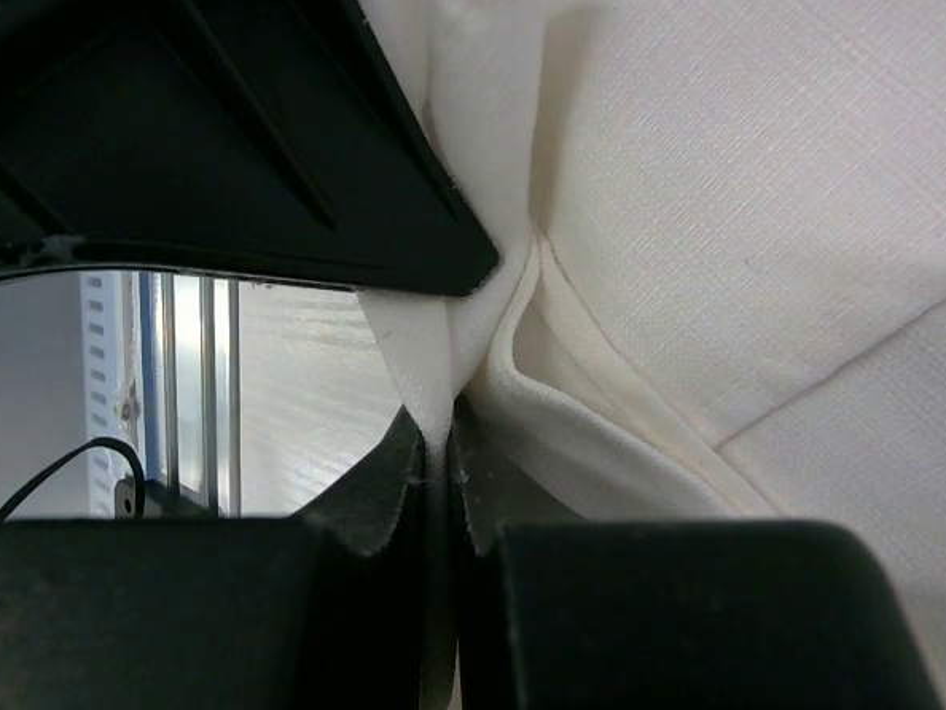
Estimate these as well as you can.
### You're trying to reach the cloth at 696,140. Move left or right?
Right

### how far do I still have to push forward to be even with the cloth at 696,140
Around 0.7 inches

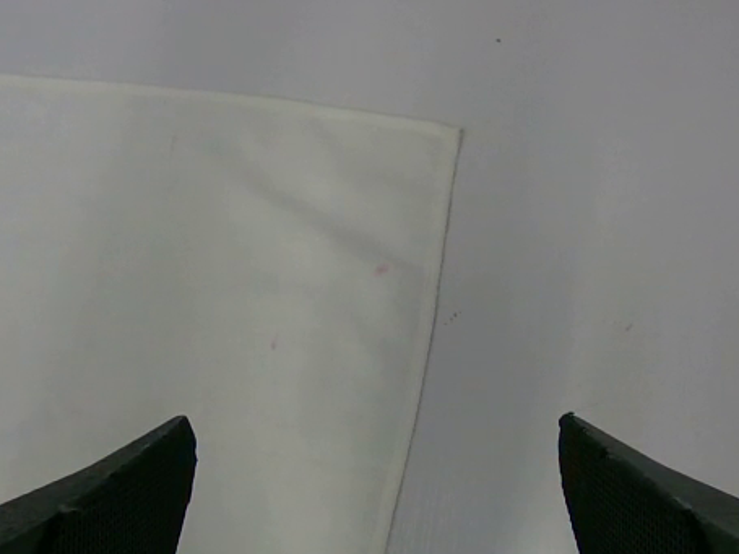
### You're trying to reach the cloth at 99,260. Move left or right?
Left

### how far do I still have to push forward to be even with the cloth at 99,260
Around 9.7 inches

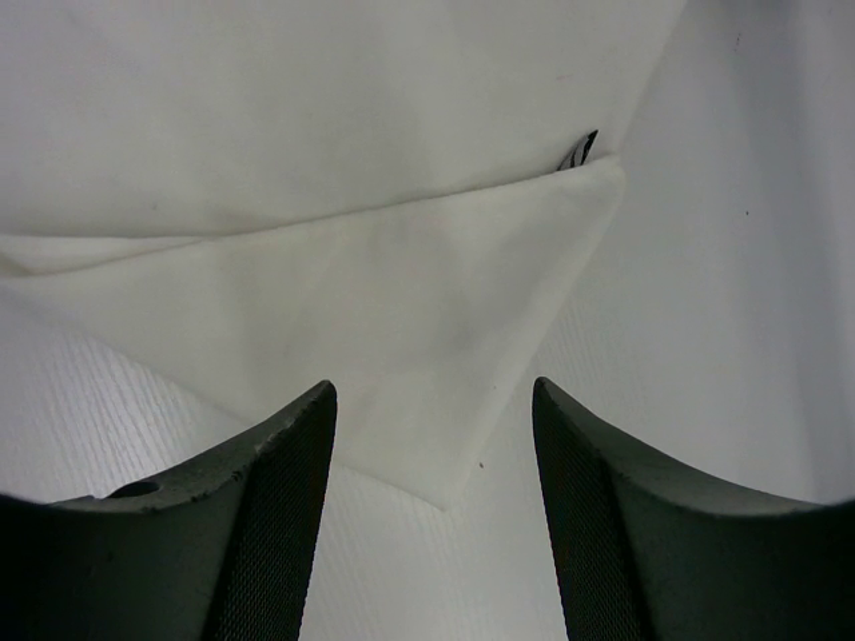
### how far do I still have to push forward to be even with the white napkin at 422,303
Around 4.4 inches

